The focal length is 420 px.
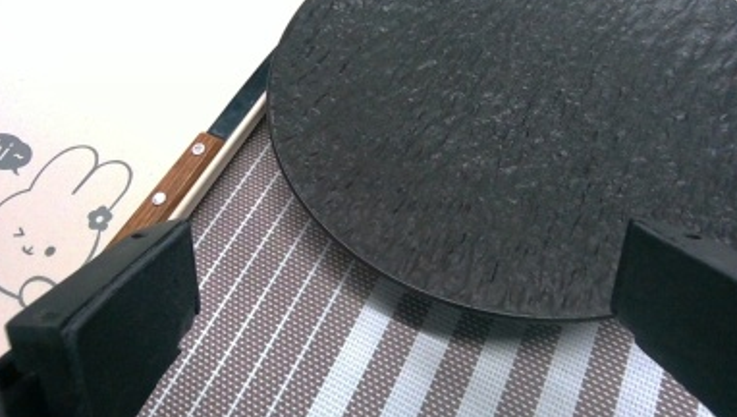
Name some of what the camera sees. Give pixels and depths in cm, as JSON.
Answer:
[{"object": "plate", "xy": [523, 130], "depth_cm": 18.0}, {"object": "knife handle", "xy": [174, 188], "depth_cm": 17.8}, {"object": "striped placemat", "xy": [361, 360], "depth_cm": 15.3}]

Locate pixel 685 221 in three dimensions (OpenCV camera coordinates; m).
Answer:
(0.115, 0.005, 0.152)

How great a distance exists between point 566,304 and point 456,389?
0.156 feet

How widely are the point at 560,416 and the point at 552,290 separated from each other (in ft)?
0.138

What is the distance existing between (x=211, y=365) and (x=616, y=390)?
14.4 cm

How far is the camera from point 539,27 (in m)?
0.203

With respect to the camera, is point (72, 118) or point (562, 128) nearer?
point (562, 128)

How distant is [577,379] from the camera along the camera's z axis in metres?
0.146

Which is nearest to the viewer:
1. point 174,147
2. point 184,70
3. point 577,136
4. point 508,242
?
point 508,242

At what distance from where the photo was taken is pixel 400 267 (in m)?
0.146

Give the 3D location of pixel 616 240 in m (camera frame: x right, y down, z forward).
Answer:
(0.090, 0.012, 0.152)

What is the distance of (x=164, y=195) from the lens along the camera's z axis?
177mm

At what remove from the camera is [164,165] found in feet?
0.646

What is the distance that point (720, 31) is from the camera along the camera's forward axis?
18.3cm

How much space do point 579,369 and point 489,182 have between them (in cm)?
7.5

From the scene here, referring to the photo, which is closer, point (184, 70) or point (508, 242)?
point (508, 242)

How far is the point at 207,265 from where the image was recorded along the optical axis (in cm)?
17.4

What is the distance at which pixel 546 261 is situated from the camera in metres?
0.149
